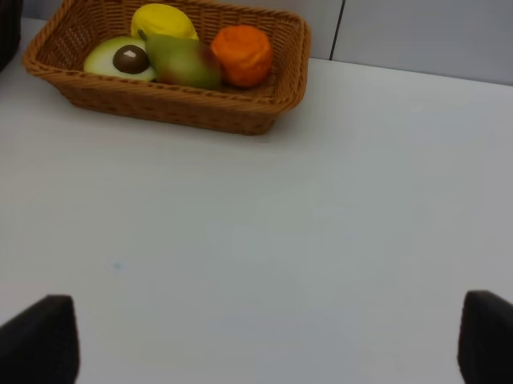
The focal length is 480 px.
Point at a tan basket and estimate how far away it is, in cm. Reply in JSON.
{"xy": [82, 23], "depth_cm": 59.8}
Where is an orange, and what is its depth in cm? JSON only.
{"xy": [243, 50], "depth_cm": 54.8}
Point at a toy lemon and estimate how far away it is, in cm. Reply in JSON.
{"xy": [154, 19], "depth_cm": 55.9}
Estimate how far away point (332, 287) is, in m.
0.43
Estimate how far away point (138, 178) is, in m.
0.49
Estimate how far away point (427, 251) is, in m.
0.46
